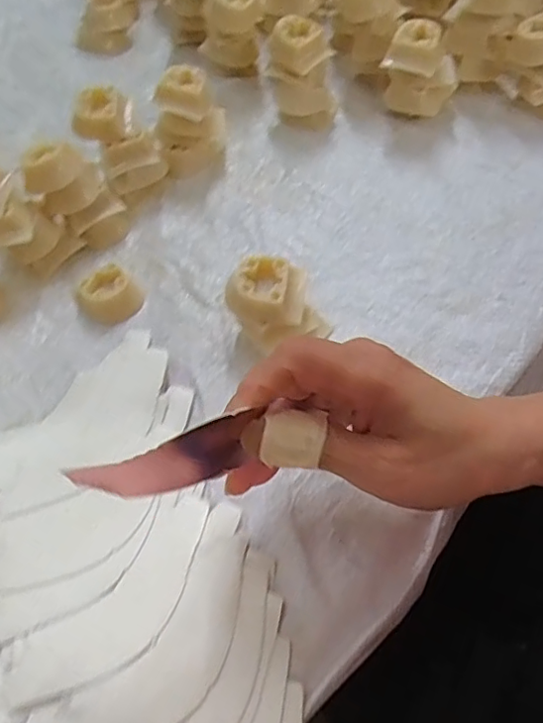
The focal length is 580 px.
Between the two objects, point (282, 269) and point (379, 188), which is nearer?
point (282, 269)

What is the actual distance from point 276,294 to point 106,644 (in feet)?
0.62

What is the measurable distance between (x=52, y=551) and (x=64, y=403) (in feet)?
0.29

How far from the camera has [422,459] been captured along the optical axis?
21.6 cm

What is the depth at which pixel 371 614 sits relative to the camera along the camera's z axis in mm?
276

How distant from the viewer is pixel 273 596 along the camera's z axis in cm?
27.1

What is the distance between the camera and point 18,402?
0.34m

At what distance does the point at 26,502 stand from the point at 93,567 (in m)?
0.05

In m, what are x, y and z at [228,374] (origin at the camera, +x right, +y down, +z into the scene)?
(-0.026, 0.008, 0.342)

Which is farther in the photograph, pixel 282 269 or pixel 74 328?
pixel 74 328

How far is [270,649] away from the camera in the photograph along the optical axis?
26.1 cm

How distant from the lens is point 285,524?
0.29 m

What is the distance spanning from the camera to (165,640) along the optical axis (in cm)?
25.9

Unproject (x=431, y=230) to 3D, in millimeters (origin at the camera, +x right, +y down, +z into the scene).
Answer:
(110, -90, 396)

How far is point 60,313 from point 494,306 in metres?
0.28

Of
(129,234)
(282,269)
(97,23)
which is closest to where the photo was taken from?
(282,269)

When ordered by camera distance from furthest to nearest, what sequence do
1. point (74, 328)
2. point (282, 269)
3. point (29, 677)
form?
point (74, 328), point (282, 269), point (29, 677)

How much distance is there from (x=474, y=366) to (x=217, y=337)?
155mm

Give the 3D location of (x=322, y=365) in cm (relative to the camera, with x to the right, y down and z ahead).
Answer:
(1.8, 0.2, 20.8)

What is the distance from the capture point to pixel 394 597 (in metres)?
0.28

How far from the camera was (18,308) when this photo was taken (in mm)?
378

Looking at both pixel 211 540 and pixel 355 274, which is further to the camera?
pixel 355 274

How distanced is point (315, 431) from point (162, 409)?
4.98 inches
